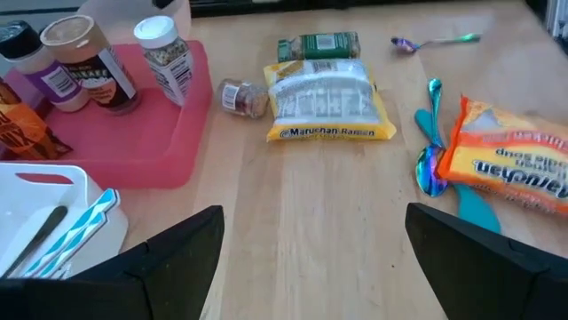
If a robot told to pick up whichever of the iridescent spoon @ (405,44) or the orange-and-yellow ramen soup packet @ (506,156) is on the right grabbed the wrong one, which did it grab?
the iridescent spoon

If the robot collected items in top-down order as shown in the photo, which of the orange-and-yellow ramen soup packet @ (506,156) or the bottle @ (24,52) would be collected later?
the orange-and-yellow ramen soup packet

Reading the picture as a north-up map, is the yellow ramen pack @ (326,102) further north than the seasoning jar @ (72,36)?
no

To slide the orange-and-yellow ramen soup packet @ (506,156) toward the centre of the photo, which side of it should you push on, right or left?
right

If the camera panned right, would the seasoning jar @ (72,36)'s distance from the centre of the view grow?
yes

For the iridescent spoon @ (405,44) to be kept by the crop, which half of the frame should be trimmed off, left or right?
left

